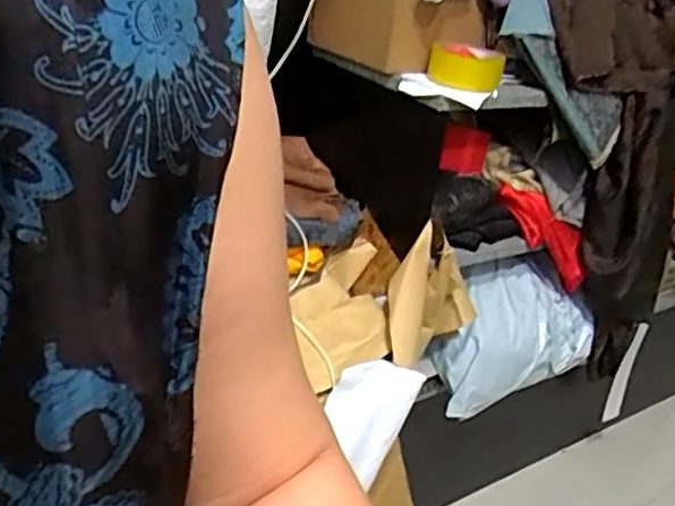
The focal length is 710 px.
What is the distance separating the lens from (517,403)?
1.341 meters

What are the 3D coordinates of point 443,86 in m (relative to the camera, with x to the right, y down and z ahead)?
(0.136, -0.214, 0.916)

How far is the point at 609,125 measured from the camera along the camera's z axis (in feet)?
3.263

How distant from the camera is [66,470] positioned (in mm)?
197

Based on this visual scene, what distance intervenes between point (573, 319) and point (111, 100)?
1.098 metres

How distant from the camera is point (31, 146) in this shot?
18.5 centimetres

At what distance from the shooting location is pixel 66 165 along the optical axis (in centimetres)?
19.0

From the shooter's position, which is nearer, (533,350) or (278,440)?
(278,440)

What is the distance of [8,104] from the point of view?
0.584 feet

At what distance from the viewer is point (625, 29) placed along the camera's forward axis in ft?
3.267

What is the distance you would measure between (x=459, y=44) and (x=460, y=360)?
1.509ft

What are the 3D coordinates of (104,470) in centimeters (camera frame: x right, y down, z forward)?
(-6.7, 6.3, 20.6)

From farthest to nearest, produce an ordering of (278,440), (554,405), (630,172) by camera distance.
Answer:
(554,405) → (630,172) → (278,440)

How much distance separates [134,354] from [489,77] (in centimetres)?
78.7

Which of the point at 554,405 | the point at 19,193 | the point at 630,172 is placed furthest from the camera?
the point at 554,405

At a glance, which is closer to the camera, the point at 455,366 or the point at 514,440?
the point at 455,366

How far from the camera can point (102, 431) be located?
0.671 ft

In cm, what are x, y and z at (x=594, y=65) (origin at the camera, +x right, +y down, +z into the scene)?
(34.4, -25.2, 95.2)

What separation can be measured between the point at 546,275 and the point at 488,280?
0.360 feet

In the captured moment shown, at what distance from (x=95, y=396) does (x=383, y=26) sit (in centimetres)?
80.2

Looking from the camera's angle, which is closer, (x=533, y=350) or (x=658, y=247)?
(x=658, y=247)

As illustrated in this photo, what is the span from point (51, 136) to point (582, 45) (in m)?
0.889

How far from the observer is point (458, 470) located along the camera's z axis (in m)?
1.375
